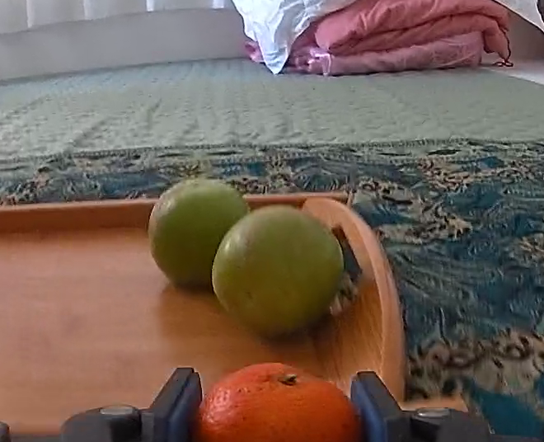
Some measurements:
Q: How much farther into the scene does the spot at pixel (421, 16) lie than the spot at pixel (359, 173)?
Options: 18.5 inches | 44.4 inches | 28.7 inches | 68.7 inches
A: 28.7 inches
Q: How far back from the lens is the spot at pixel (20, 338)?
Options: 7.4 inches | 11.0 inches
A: 11.0 inches
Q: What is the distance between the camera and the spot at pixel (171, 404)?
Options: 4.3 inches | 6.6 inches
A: 4.3 inches
